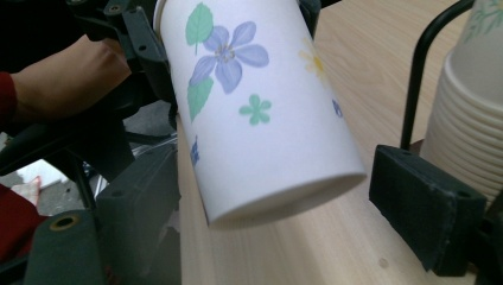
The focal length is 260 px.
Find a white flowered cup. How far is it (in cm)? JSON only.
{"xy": [277, 163], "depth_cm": 5.2}
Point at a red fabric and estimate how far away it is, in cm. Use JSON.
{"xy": [21, 219], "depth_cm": 30.0}
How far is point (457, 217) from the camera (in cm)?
7.7
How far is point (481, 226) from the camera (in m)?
0.078
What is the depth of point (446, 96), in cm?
12.4
